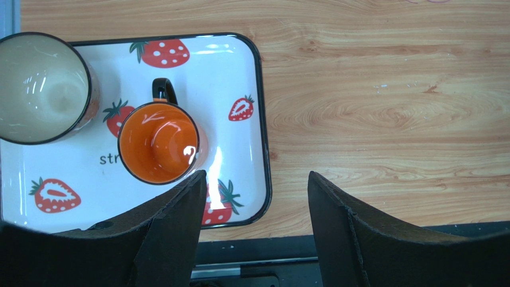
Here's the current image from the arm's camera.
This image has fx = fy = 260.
Hand placement for shoving the orange mug toward the gripper: left or right side of it, from the camera's view?
Left

From the camera's view, to which side is the gripper displaced from the orange mug, right or left?
Right

